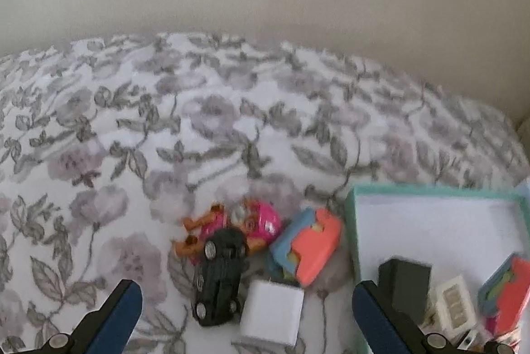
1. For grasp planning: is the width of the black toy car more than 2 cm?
yes
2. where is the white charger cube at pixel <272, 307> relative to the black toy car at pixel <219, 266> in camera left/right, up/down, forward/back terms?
3.7 cm to the right / 2.9 cm down / 0.3 cm back
